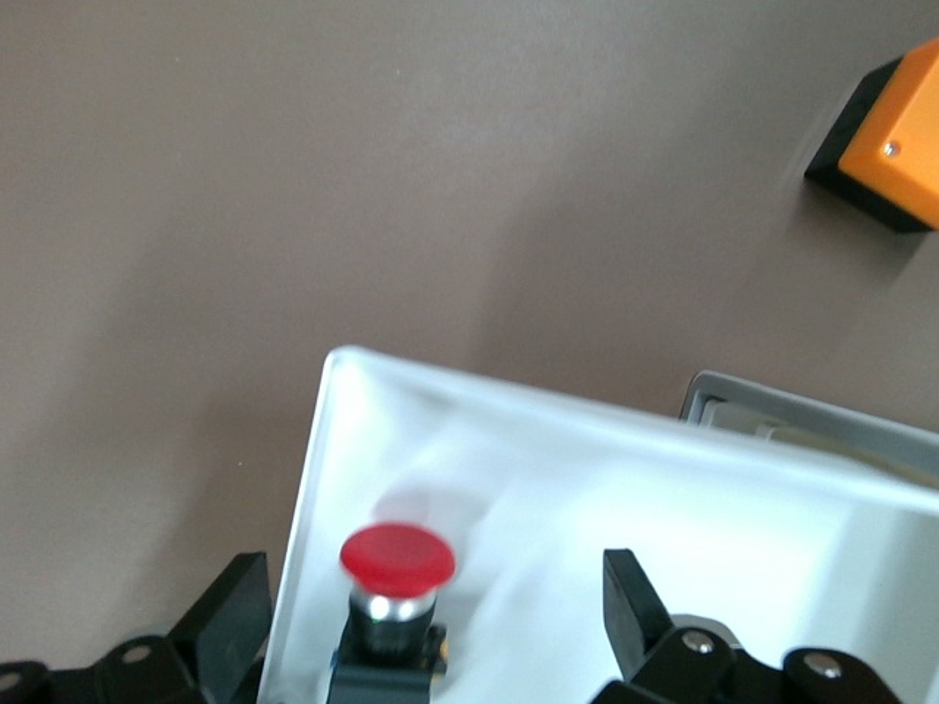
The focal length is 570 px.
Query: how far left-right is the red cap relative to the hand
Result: left: 0.8 inches
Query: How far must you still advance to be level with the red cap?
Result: about 2.8 inches
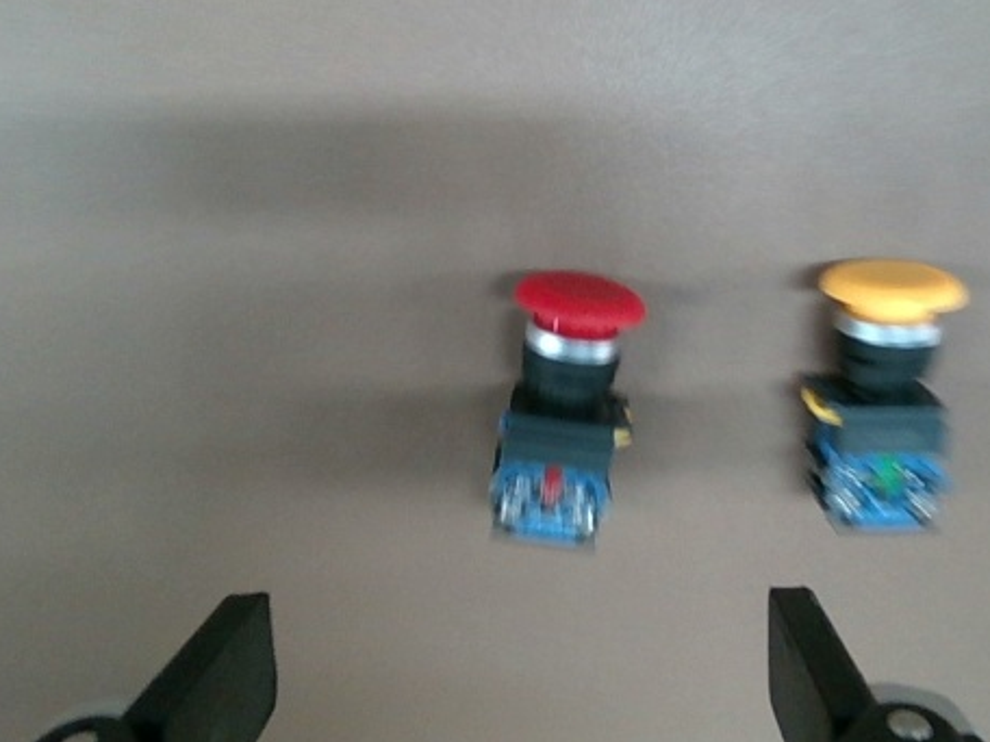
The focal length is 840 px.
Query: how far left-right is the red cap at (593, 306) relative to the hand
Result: right: 0.6 inches
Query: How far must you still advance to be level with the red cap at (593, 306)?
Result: about 3.0 inches
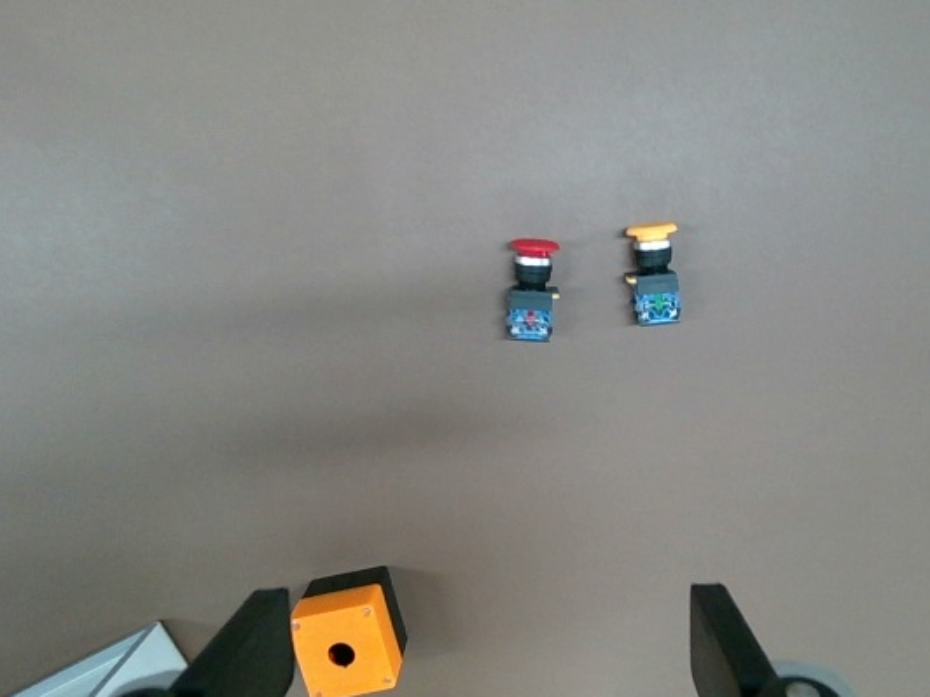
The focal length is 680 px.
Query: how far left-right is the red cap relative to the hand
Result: right: 0.7 inches
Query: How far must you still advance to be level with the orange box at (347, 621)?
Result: about 13.8 inches
